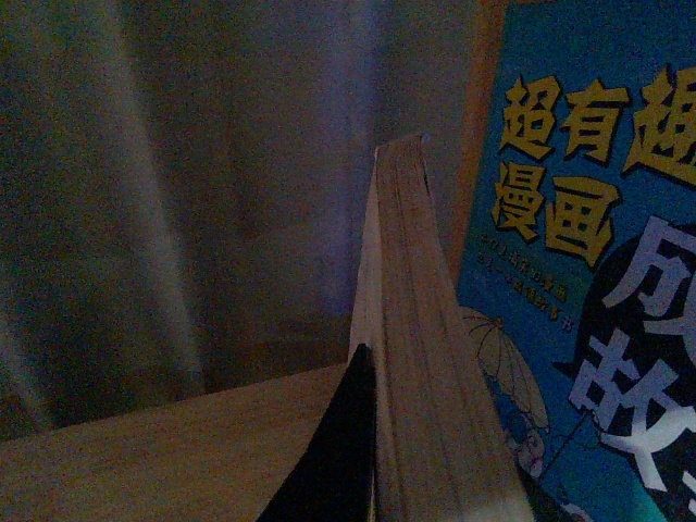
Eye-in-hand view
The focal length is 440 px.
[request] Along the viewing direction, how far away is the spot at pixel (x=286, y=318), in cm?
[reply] Roughly 45.7 centimetres.
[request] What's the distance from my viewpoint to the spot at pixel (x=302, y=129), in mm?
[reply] Roughly 372 millimetres.
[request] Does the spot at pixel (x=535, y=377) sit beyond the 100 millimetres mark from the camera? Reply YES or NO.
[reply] YES.
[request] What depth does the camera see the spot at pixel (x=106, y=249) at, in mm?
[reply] Roughly 366 millimetres.
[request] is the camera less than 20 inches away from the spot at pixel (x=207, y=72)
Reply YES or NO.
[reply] YES.
